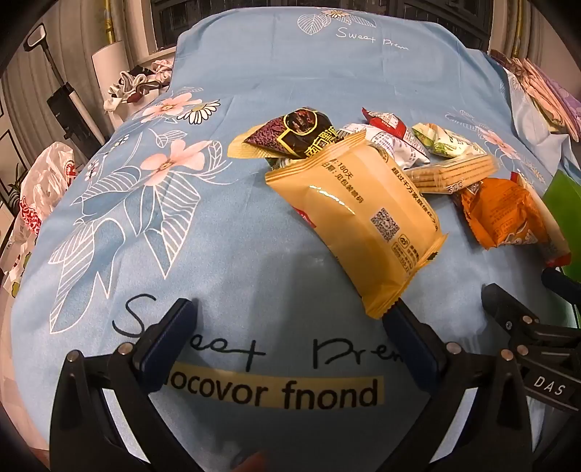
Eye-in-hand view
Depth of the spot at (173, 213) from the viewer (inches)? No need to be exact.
around 6 inches
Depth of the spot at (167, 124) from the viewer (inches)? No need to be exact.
around 9 inches
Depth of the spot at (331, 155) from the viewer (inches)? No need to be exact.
around 4 inches
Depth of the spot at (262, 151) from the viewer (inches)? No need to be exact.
around 5 inches
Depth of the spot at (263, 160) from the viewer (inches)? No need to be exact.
around 7 inches
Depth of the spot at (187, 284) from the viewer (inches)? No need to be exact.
around 4 inches
